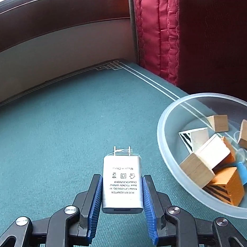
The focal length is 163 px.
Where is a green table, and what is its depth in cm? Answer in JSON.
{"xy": [28, 142], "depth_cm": 26.0}
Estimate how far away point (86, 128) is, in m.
0.271
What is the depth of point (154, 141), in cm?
23.7
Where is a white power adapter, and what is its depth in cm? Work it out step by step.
Position in the image: (122, 185)
Opposite edges: (102, 180), (142, 180)
Size in pixels = 142 − 102 = 40 px
Actual size ≈ 2.8 cm
Depth = focal length × actual size / size in pixels = 163 × 2.8 / 40 = 11.4 cm
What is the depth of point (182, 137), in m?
0.232
